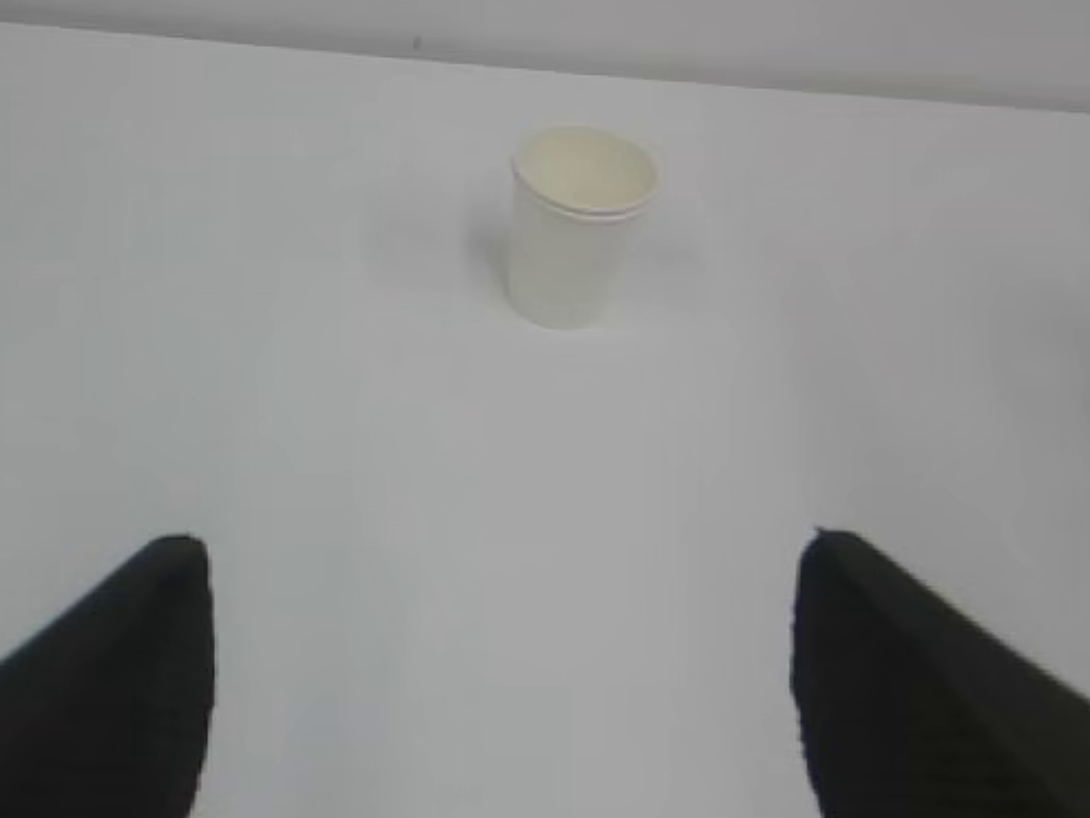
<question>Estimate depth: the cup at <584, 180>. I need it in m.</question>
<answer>Around 0.542 m</answer>
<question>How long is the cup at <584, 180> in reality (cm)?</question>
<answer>Around 10.2 cm</answer>
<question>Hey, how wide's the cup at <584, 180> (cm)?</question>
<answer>Around 6.0 cm</answer>
